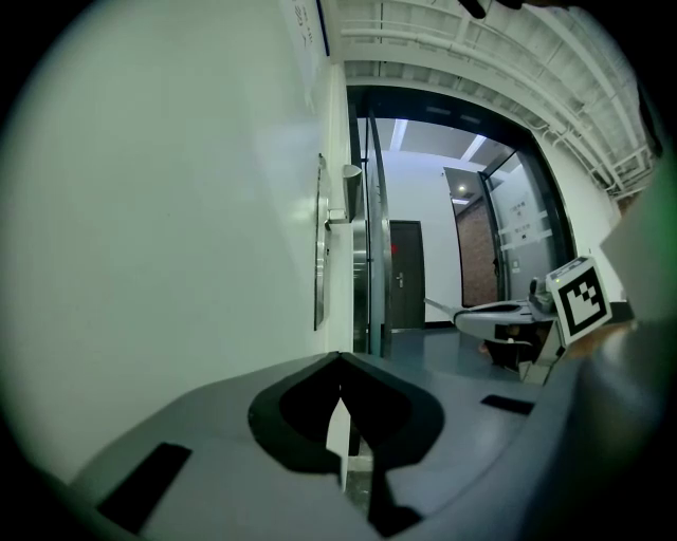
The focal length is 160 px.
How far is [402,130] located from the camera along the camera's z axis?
8.760 feet

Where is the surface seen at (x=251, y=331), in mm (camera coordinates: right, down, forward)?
(-58, 41, 97)

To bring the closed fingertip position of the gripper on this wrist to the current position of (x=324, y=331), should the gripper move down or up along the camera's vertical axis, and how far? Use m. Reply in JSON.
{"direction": "down", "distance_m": 0.067}

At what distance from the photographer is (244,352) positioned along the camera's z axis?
0.289 feet

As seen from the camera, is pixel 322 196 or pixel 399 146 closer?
pixel 322 196

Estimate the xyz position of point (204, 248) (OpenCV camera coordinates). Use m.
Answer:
(-0.062, -0.011, 0.062)

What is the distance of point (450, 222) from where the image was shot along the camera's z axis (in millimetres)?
2938

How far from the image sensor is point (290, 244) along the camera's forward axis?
0.538ft

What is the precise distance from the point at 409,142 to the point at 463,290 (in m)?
3.509

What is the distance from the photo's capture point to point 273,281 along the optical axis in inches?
5.14

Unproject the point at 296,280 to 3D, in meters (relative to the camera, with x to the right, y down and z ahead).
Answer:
(-0.047, 0.011, 0.182)

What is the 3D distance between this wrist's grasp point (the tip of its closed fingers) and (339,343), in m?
0.240

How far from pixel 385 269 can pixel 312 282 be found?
0.471 m

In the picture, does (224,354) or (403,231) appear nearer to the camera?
(224,354)

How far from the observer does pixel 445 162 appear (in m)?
3.040

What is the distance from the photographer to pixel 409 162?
10.266 feet

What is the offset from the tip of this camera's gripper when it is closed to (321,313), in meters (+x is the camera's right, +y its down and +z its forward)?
(-0.035, 0.017, 0.151)

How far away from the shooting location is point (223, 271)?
7.5 cm

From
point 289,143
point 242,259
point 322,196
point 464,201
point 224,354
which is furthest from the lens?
point 464,201

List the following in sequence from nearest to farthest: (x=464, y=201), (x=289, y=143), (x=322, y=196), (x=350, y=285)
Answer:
1. (x=289, y=143)
2. (x=322, y=196)
3. (x=350, y=285)
4. (x=464, y=201)

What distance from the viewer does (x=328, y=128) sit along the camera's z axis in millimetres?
361

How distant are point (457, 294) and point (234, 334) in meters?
3.721

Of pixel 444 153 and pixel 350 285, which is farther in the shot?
pixel 444 153

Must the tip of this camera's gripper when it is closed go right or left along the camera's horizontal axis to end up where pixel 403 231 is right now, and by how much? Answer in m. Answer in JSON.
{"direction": "right", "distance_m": 1.326}

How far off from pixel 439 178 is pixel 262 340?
4412mm

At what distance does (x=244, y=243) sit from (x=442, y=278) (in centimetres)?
352.1

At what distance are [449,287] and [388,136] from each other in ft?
11.601
